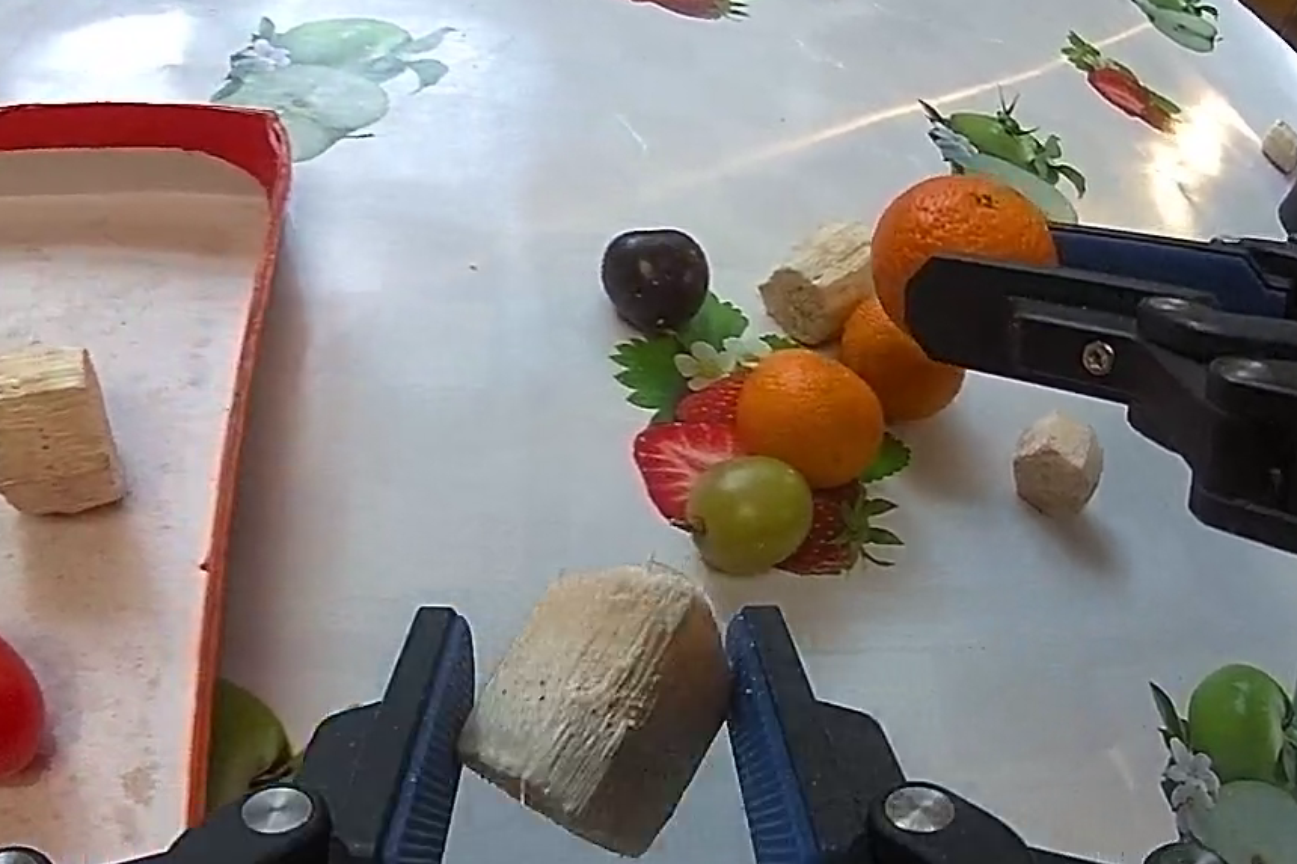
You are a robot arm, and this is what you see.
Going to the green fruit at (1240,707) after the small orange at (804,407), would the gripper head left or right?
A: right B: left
A: right
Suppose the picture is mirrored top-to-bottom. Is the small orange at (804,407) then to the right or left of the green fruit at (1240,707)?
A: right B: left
B: left
